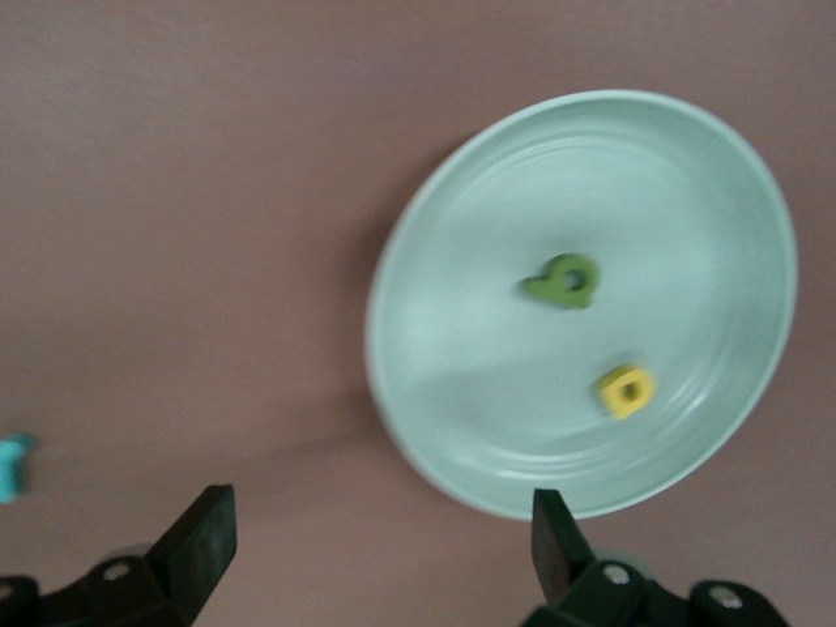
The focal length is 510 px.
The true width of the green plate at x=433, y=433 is 0.201 m.
